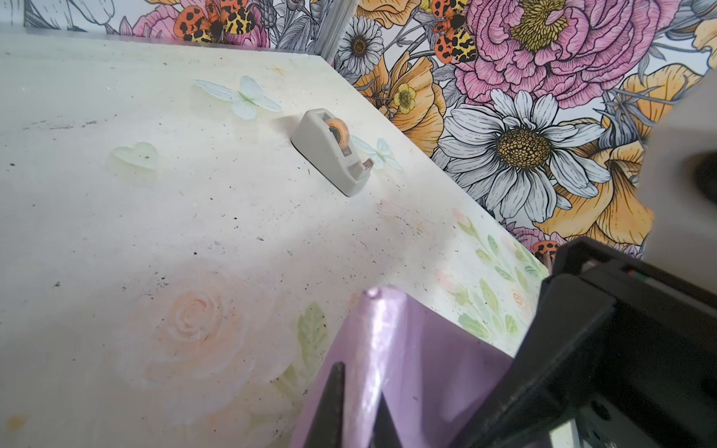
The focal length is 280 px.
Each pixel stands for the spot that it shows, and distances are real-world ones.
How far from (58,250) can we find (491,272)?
0.522 meters

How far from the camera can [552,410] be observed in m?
0.121

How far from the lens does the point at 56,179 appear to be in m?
0.207

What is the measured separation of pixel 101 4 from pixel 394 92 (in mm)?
550

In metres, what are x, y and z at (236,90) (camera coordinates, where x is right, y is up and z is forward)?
(-0.179, 0.182, 0.402)

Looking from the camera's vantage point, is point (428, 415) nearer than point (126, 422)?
Yes

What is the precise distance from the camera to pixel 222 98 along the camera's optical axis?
37.4cm

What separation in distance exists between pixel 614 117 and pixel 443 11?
0.388m

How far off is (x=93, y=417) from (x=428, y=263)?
34.7 cm

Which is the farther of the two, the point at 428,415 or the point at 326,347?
the point at 326,347

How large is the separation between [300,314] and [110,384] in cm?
12.7

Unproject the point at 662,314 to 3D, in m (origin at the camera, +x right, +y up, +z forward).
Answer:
(0.100, -0.028, 0.095)

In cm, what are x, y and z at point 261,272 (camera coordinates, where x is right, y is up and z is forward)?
(-8.8, -4.1, 25.2)

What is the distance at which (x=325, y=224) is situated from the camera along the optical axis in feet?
1.094

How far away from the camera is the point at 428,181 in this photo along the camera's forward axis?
569mm

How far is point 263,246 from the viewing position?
0.270 metres

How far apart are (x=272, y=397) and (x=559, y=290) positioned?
0.188 m

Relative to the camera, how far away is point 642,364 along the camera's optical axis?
104 millimetres

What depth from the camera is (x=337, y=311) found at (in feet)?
0.884

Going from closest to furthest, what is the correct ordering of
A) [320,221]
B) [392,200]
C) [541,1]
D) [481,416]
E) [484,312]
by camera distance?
[481,416] → [320,221] → [484,312] → [392,200] → [541,1]

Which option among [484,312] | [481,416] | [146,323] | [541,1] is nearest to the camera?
[481,416]

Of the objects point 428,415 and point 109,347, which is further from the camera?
point 109,347

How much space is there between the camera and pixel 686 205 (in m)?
0.074
